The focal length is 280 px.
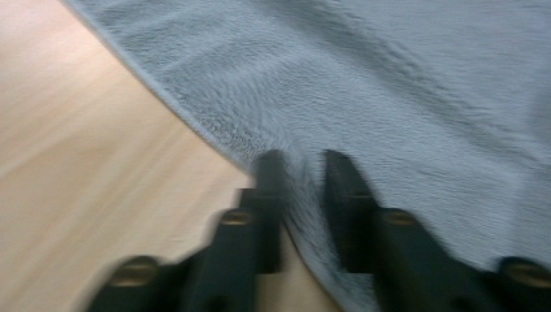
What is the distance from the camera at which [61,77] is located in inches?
5.34

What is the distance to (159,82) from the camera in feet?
0.452

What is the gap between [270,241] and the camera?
7.9cm

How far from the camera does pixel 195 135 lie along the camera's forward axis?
0.363 ft

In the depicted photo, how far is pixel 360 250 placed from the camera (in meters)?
0.078

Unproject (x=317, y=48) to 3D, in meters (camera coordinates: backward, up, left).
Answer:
(-0.155, 0.059, -0.024)

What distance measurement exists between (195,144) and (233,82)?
1.38 inches

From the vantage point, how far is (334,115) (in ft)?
0.400

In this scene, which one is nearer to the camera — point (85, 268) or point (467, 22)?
point (85, 268)

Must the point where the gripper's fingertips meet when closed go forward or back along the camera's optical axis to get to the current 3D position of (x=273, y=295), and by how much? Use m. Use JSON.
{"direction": "back", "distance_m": 0.031}

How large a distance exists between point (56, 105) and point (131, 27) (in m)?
0.060

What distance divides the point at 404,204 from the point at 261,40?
0.109m

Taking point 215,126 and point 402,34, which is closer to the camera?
point 215,126

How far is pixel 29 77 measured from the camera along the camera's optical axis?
134mm

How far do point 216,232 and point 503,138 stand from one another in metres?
0.126

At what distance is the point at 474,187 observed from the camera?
0.101 metres

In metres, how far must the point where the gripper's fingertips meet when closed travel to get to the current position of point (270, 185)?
0.032

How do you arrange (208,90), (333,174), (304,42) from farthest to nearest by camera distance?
(304,42), (208,90), (333,174)

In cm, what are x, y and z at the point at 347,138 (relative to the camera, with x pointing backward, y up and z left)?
(-11.4, 0.7, -3.0)

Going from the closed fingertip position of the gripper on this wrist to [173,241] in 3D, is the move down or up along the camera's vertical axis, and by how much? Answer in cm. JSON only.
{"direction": "down", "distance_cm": 2.5}

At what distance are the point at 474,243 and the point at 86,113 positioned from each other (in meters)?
0.163

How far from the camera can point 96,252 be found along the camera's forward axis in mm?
101

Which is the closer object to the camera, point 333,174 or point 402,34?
point 333,174

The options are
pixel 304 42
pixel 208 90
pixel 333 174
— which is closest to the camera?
pixel 333 174

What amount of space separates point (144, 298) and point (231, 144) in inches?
2.28

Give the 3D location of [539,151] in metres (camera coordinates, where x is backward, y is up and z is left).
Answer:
(-0.116, 0.002, -0.111)

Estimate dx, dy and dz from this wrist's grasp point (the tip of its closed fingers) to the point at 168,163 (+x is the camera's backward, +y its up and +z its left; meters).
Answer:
(-0.008, 0.003, 0.056)
